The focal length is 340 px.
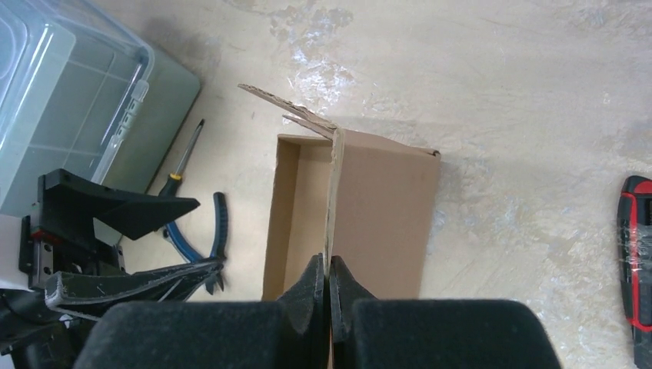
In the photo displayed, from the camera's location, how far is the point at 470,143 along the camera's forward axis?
385 millimetres

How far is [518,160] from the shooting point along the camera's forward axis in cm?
36.7

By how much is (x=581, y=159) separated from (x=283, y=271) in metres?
0.37

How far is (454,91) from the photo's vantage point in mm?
392

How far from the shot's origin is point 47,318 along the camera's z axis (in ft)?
0.82

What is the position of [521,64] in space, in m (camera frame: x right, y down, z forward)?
(0.210, -0.139, 0.367)

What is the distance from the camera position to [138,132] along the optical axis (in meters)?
0.46

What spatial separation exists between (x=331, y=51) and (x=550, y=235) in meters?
0.34

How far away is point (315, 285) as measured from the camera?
0.09 m

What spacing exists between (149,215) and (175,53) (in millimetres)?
349

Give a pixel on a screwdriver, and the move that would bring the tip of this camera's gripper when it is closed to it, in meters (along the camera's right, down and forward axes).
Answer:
(183, 157), offset (-0.238, -0.076, 0.387)

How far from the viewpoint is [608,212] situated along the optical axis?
0.34 m

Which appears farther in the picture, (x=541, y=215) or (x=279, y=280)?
(x=279, y=280)

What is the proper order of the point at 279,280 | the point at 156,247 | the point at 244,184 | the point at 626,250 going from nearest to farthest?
the point at 626,250 → the point at 279,280 → the point at 244,184 → the point at 156,247

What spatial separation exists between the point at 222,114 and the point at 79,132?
18.4 centimetres

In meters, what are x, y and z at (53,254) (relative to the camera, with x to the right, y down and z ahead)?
(-0.204, 0.048, 0.241)

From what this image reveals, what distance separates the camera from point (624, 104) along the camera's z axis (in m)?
0.33

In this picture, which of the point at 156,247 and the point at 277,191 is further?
the point at 156,247
